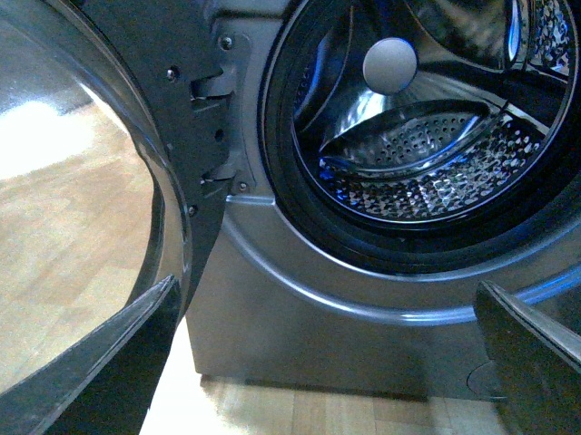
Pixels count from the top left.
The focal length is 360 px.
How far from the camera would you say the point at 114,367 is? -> Roughly 69 mm from the viewpoint.
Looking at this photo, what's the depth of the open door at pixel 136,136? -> Estimated at 190 mm.
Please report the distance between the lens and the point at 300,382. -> 601 mm.
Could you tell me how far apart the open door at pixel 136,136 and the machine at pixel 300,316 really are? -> The distance is about 374 mm.
